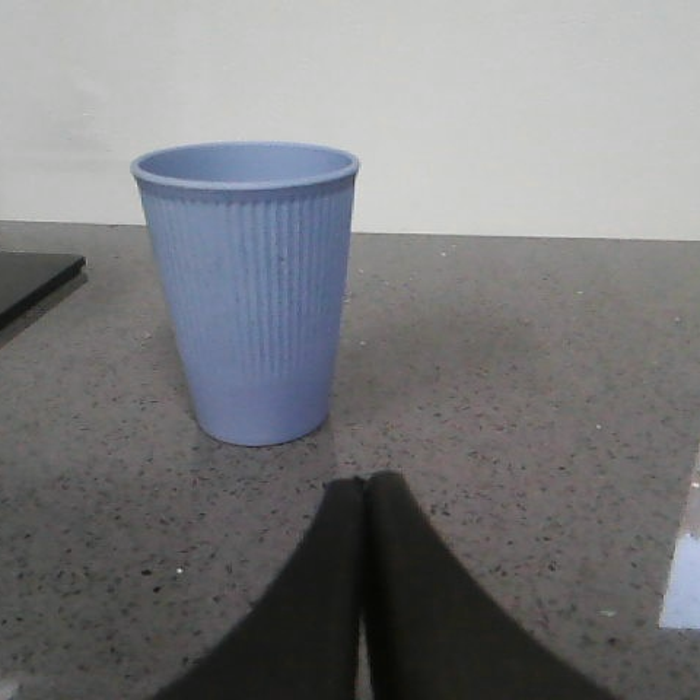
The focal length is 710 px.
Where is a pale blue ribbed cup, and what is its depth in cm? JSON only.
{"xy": [251, 283], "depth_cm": 24.3}
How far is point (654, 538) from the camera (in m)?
0.235
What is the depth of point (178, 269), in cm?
24.7
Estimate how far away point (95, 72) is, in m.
0.529
